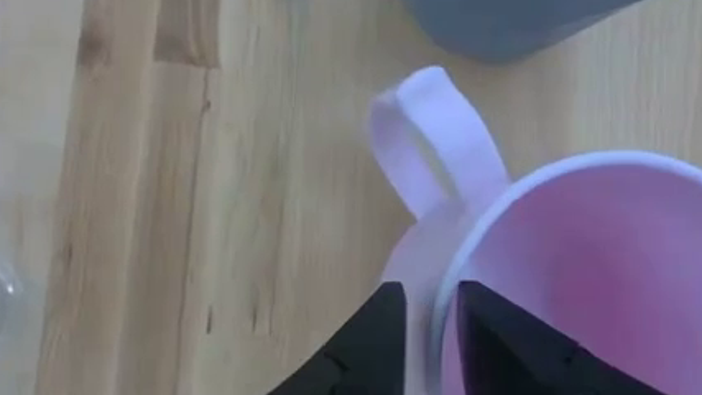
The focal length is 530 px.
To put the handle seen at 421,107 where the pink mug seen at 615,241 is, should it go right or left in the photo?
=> right
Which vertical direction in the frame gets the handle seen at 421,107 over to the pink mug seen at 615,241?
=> down
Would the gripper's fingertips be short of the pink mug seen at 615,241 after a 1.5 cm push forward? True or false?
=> true
